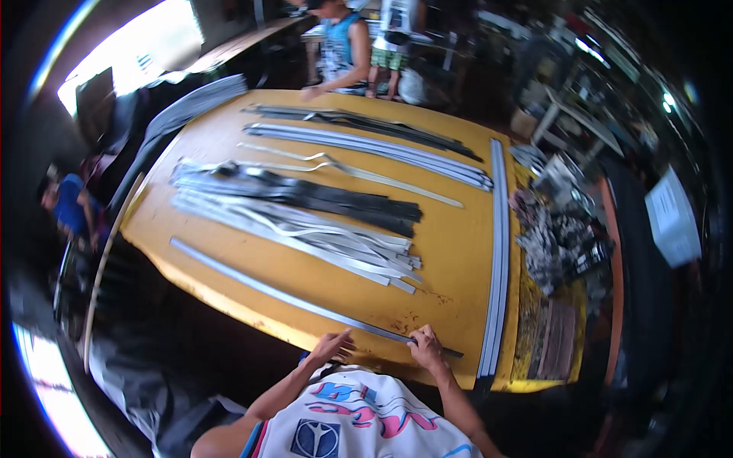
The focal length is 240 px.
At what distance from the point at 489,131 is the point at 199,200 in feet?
4.723

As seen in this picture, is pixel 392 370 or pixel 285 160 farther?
pixel 285 160

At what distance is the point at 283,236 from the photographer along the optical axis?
2.444 ft

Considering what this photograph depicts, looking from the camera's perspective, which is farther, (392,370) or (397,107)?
(397,107)

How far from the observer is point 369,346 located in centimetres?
62.8

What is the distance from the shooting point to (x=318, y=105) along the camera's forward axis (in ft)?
3.408

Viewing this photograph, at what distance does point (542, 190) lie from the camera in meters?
0.849

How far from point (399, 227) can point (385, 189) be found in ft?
0.512

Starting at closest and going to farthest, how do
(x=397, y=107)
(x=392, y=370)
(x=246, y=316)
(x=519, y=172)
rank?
1. (x=392, y=370)
2. (x=246, y=316)
3. (x=519, y=172)
4. (x=397, y=107)

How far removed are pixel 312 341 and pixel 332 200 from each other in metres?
0.474

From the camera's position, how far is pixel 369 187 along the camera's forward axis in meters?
0.827

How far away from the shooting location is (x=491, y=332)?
619 millimetres

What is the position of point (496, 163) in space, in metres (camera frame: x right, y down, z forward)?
(0.618, -0.362, 0.911)

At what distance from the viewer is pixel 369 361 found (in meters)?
0.632

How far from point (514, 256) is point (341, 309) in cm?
64.4

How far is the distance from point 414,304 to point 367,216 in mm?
326

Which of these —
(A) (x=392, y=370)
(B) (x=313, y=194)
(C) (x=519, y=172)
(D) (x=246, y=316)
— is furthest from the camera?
(C) (x=519, y=172)

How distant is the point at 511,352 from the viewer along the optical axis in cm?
58.5

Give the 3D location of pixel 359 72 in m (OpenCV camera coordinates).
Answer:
(-0.014, -0.856, 0.957)

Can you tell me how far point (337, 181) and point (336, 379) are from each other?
64.9 centimetres

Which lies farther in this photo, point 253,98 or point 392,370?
point 253,98

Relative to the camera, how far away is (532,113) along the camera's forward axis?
1.718m

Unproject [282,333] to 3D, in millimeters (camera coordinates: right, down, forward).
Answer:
(-250, 284, 665)
